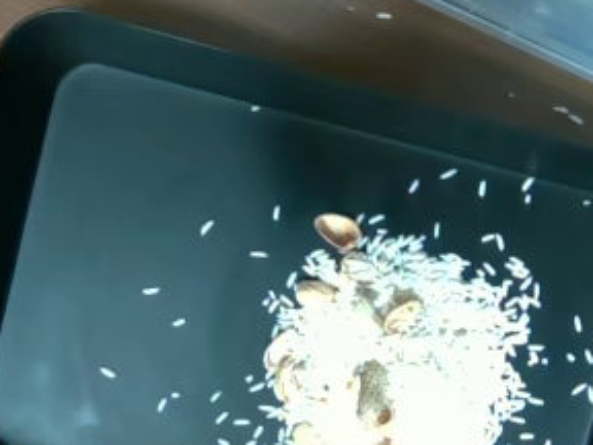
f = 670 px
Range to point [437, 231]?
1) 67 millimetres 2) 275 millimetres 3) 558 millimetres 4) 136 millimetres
2
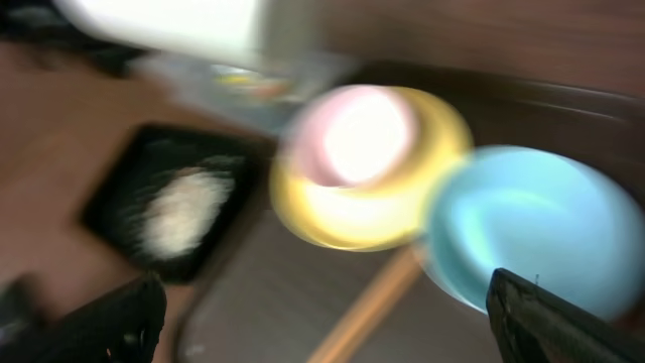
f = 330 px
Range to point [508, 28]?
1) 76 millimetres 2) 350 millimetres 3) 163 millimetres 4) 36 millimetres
2
